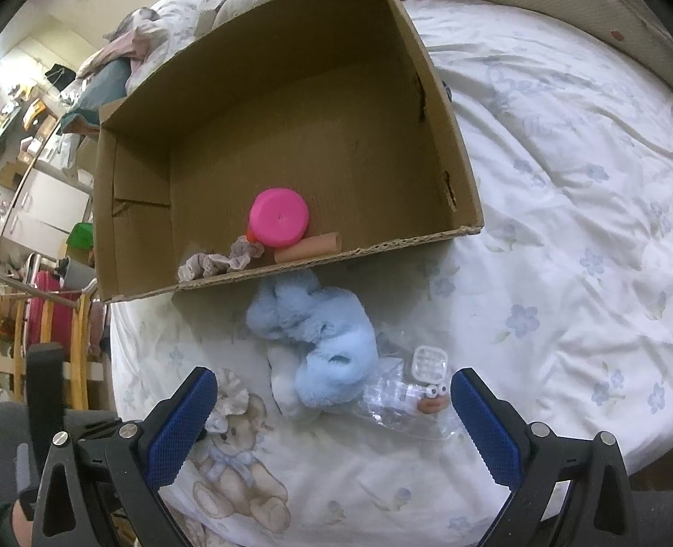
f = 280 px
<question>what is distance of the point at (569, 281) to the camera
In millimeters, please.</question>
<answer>144 mm</answer>
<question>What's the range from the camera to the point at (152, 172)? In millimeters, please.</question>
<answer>252 mm</answer>
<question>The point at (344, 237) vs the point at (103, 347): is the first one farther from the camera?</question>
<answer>nope</answer>
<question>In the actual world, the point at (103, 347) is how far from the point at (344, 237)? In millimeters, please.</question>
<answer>1496 mm</answer>
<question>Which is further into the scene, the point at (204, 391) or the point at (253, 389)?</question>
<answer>the point at (253, 389)</answer>
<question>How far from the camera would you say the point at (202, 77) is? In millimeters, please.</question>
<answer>180 mm</answer>
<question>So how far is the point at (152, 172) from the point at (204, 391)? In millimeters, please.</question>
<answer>273 mm</answer>
